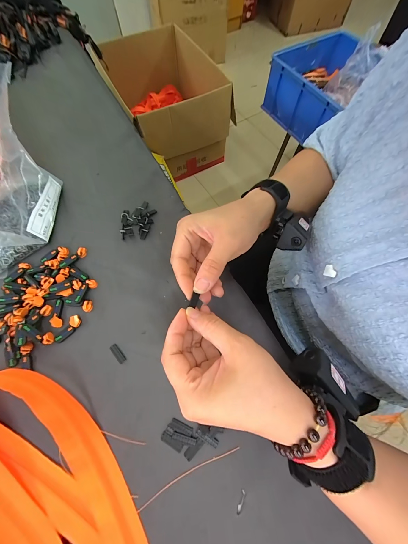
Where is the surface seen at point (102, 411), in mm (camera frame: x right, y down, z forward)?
(-110, 152, 230)

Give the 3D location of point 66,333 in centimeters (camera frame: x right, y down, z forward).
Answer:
(-16.8, 7.6, 25.8)

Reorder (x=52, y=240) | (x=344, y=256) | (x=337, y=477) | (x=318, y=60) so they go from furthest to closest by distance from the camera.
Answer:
(x=318, y=60) > (x=52, y=240) > (x=344, y=256) > (x=337, y=477)

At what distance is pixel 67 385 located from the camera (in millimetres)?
236

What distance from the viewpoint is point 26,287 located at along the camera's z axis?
0.903 feet

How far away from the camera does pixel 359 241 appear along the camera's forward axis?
0.223 metres

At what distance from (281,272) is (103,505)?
1.302 feet

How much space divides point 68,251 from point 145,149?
0.716 ft

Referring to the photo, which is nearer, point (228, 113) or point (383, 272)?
point (383, 272)

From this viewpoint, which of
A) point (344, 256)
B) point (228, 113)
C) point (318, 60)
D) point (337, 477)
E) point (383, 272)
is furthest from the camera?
point (228, 113)

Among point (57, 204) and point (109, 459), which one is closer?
point (109, 459)

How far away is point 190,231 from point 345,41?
124.1 cm

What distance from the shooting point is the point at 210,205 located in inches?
50.81

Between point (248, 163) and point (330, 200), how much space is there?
4.051 ft

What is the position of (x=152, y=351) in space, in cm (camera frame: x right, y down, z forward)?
(-6.2, 9.7, 25.6)

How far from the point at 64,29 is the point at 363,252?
0.740 metres

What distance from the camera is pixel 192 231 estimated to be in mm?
224

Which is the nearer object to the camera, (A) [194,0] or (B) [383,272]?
(B) [383,272]

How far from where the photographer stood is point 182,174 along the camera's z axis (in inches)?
49.52

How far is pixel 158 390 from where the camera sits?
0.792ft

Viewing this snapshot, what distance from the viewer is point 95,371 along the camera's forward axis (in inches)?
9.58

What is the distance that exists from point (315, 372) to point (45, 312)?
1.015 feet

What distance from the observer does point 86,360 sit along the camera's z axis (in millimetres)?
247
